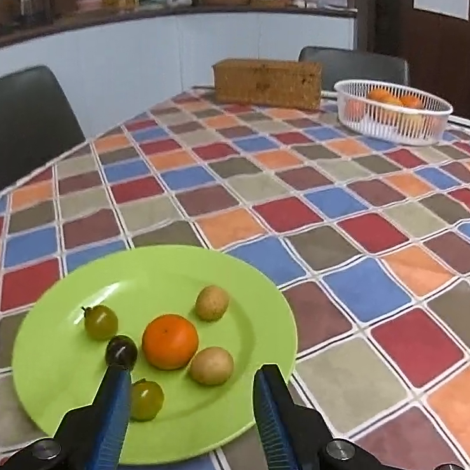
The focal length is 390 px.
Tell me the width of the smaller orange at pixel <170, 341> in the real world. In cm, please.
3.9

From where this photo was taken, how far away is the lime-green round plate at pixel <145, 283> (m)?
0.357

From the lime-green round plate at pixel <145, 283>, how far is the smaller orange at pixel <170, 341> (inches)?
4.0

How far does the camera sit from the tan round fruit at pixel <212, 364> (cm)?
25.7

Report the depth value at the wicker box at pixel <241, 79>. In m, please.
0.841

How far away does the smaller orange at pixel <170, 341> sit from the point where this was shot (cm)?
26.7

